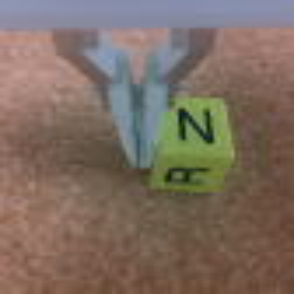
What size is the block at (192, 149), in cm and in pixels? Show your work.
Physical size: about 4.8 cm
Edges: (192, 99), (192, 190)
Apparent size = 190 - 99 = 91 px
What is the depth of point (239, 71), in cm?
24.2
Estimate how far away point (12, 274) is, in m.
0.162
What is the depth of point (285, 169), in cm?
20.2
